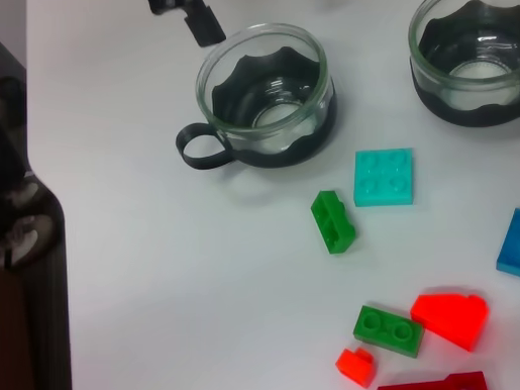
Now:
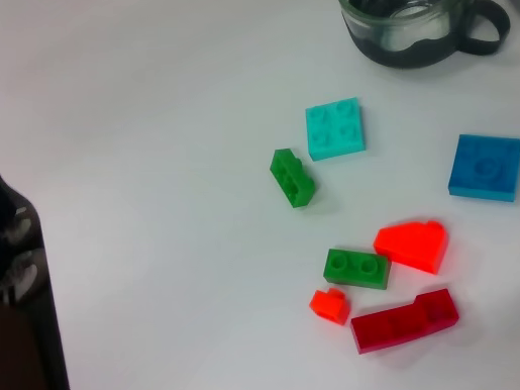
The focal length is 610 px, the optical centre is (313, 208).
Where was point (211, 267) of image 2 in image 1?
[236, 300]
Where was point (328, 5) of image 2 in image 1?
[392, 44]
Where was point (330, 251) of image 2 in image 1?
[363, 308]
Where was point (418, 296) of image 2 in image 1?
[451, 375]
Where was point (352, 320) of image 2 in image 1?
[379, 388]
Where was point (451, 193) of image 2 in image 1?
[499, 268]
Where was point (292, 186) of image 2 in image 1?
[332, 231]
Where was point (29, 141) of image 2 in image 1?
[65, 133]
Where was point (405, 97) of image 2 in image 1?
[461, 156]
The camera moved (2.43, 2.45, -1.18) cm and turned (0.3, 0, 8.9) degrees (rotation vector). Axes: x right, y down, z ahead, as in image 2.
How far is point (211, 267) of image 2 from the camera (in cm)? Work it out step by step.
Same point in image 1: (236, 300)
Lens distortion: small
Without the rotation = (236, 300) rotated by (-0.3, 0, -8.9) degrees = (251, 314)
Parallax in y = 314 − 267 = 47 px
Pixels from centre = 314 − 208 = 106 px
Depth = (focal length × move down − pixels from centre × move ahead) ÷ parallax = (610 × 2.45 − 106 × (-1.18)) ÷ 47 = (1494.5 − (-125.08)) ÷ 47 = 1619.58 ÷ 47 = 34.5 cm
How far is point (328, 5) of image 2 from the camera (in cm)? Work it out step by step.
Same point in image 1: (392, 44)
Lens distortion: small
Without the rotation = (392, 44) rotated by (-0.3, 0, -8.9) degrees = (366, 37)
Parallax in x = 366 − 328 = 38 px
Pixels from centre = 366 − 313 = 53 px
Depth = (focal length × move right − pixels from centre × move ahead) ÷ parallax = (610 × 2.43 − 53 × (-1.18)) ÷ 38 = (1482.3 − (-62.54)) ÷ 38 = 1544.84 ÷ 38 = 40.7 cm
